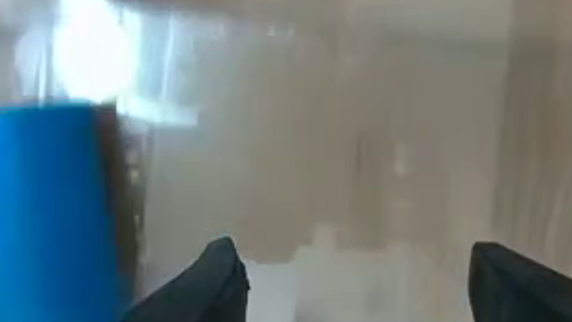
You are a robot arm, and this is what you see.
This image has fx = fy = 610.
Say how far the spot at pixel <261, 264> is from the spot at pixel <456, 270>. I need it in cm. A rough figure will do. Around 6 cm.
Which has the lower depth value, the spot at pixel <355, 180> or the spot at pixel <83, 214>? The spot at pixel <83, 214>.
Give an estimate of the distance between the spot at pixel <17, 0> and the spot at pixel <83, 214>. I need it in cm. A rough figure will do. Around 6 cm.
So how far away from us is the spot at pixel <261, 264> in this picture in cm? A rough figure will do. Around 17 cm.
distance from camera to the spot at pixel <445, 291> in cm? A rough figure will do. Around 17 cm.
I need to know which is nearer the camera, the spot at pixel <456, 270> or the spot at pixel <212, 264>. The spot at pixel <212, 264>.
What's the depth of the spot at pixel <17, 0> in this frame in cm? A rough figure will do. Around 15 cm.
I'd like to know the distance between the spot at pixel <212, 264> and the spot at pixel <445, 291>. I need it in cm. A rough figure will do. Around 10 cm.
